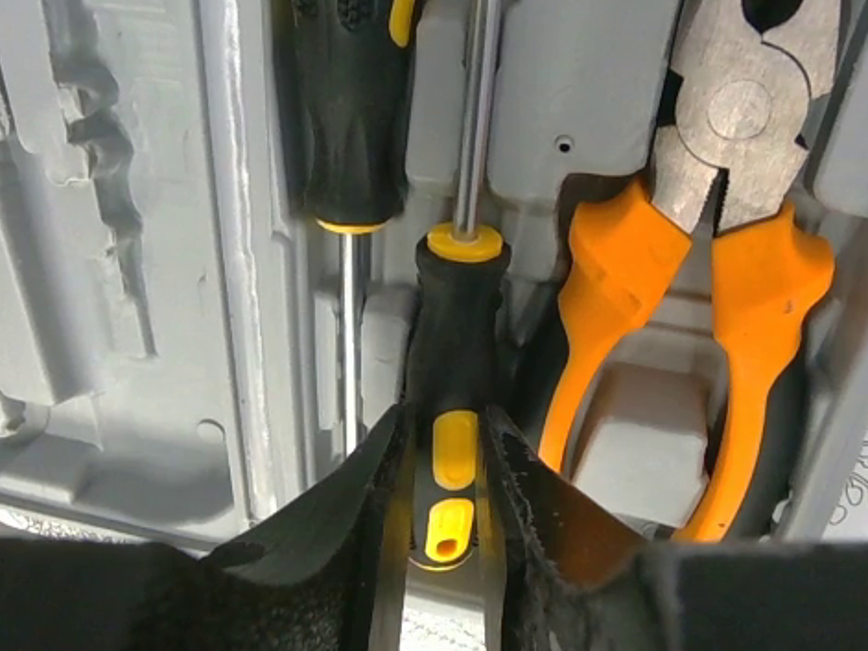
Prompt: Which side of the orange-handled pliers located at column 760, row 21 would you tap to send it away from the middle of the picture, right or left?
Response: left

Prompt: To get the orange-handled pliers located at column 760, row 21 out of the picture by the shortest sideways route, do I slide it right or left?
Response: right

